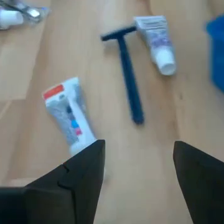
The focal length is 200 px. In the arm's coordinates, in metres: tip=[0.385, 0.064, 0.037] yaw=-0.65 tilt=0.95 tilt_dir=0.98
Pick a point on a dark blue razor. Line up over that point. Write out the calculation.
Dark blue razor: at (127, 69)
Spot straight below the gripper: (144, 174)
Gap right in the image ≈ -0.011 m
Gap up in the image ≈ 0.099 m
Image right, in the arm's axes = (cos(yaw), sin(yaw)) = (cos(-0.65), sin(-0.65)) = (0.796, -0.605)
Image up, in the arm's axes = (-sin(yaw), cos(yaw)) = (0.605, 0.796)
Move = gap right · image right + gap up · image up = -0.011 · (0.796, -0.605) + 0.099 · (0.605, 0.796) = (0.051, 0.085) m
Goal = tip + move = (0.385, 0.064) + (0.051, 0.085) = (0.436, 0.149) m
Distance to move = √(0.051² + 0.085²) = 0.099 m
Lined up already (within 0.02 m)? 0.099 ≥ 0.02, so no
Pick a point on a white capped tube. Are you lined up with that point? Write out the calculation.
White capped tube: at (155, 40)
Spot straight below the gripper: (144, 174)
Gap right in the image ≈ 0.017 m
Gap up in the image ≈ 0.123 m
Image right, in the arm's axes = (cos(yaw), sin(yaw)) = (cos(-0.65), sin(-0.65)) = (0.796, -0.605)
Image up, in the arm's axes = (-sin(yaw), cos(yaw)) = (0.605, 0.796)
Move = gap right · image right + gap up · image up = 0.017 · (0.796, -0.605) + 0.123 · (0.605, 0.796) = (0.088, 0.088) m
Goal = tip + move = (0.385, 0.064) + (0.088, 0.088) = (0.473, 0.152) m
Distance to move = √(0.088² + 0.088²) = 0.124 m
Lined up (within 0.02 m)? 0.124 ≥ 0.02, so no
